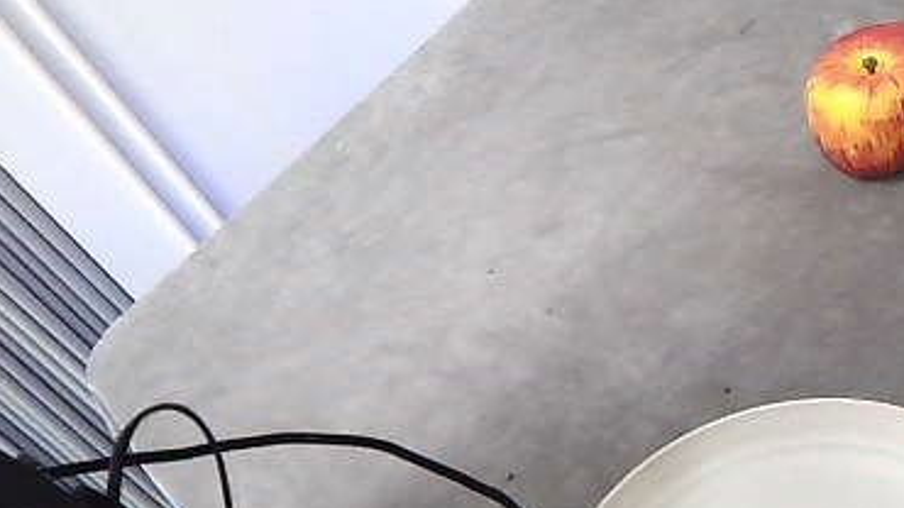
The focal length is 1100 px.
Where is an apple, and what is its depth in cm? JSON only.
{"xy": [880, 86], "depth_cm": 53.8}
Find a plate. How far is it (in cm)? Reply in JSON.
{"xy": [875, 489], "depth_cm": 46.7}
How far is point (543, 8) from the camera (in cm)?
91.5
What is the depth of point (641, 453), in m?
0.547
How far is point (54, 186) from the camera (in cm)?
153.0
